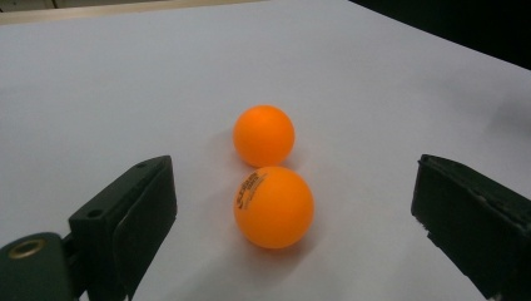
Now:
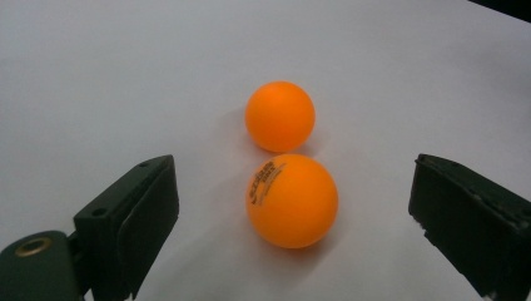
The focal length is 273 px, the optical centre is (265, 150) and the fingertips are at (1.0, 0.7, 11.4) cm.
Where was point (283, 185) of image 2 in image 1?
[265, 192]
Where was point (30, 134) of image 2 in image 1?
[33, 153]
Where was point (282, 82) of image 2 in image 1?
[266, 106]
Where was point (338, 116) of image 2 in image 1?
[317, 135]
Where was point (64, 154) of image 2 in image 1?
[64, 171]
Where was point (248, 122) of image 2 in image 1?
[235, 141]
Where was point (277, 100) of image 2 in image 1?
[261, 121]
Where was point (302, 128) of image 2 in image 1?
[283, 145]
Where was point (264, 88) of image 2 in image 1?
[250, 111]
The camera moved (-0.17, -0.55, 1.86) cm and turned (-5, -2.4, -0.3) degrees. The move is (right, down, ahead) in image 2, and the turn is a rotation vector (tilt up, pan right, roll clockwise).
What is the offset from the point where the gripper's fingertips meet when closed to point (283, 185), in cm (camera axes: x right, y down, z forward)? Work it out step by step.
Same point in image 1: (265, 192)
Lens distortion: small
Corrected for the turn = (265, 192) rotated by (5, 2.4, 0.3) degrees = (276, 168)
Parallax in y = 168 - 185 = -17 px
Pixels from centre = 168 - 150 = 18 px
Depth = (focal length * move down - pixels from centre * move ahead) / parallax = (273 * (-0.55) - 18 * 1.86) / (-17) = (-150.15 - 33.48) / (-17) = -183.63 / (-17) = 10.8 cm
Right of the camera = (x - centre x) * depth / focal length = (283 - 265) * 10.8 / 273 = 0.7 cm
Down from the camera = (y - centre y) * depth / focal length = (185 - 150) * 10.8 / 273 = 1.4 cm
From the fingertips = (right, down, depth) - fingertips = (0.7, 1.4, 10.8) - (1.0, 0.7, 11.4) = (-0.3, 0.7, -0.6) cm
Would closing now pinch that exact spot? yes
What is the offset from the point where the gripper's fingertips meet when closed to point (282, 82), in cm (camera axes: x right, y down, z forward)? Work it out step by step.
Same point in image 1: (266, 106)
Lens distortion: small
Corrected for the turn = (266, 106) rotated by (5, 2.4, 0.3) degrees = (278, 81)
Parallax in x = 278 - 282 = -4 px, too small to triangulate
Depth by eye ≈ 15.0 cm
Right of the camera = (x - centre x) * depth / focal length = (282 - 265) * 15.0 / 273 = 0.9 cm
Down from the camera = (y - centre y) * depth / focal length = (82 - 150) * 15.0 / 273 = -3.7 cm
From the fingertips = (right, down, depth) - fingertips = (0.9, -3.7, 15.0) - (1.0, 0.7, 11.4) = (-0.1, -4.4, 3.6) cm
Would closing now pinch that exact spot? no
